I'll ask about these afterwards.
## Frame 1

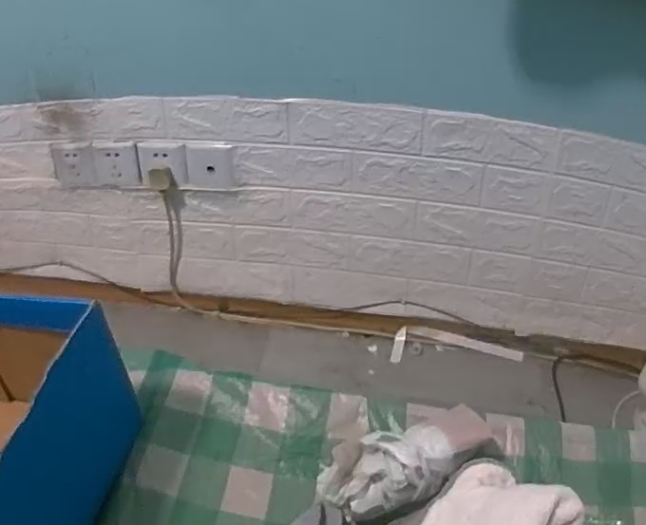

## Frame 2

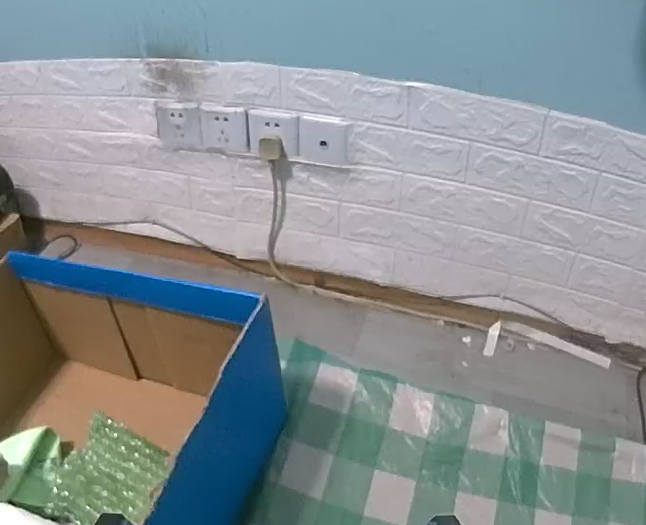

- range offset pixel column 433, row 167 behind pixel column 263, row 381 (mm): 545
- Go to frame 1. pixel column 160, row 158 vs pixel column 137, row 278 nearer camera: pixel column 160, row 158
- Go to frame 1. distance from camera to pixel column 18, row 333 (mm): 367
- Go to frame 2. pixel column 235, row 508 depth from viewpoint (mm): 332
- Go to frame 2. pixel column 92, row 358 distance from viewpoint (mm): 446
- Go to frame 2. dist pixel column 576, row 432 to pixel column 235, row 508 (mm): 257
